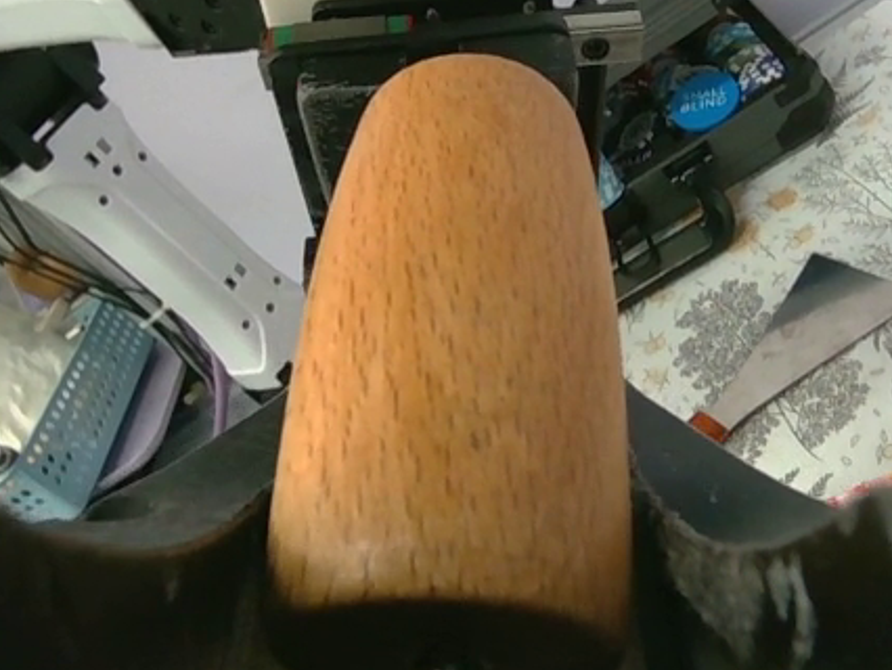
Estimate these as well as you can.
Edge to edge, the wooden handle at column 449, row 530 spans 0.030 m.
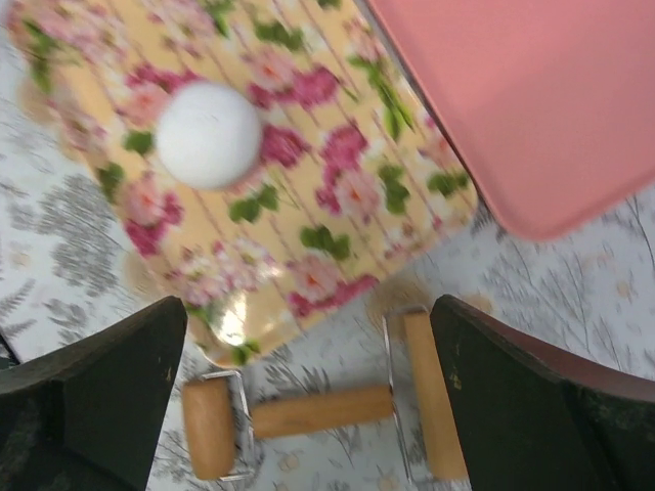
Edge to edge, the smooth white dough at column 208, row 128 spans 0.067 m.
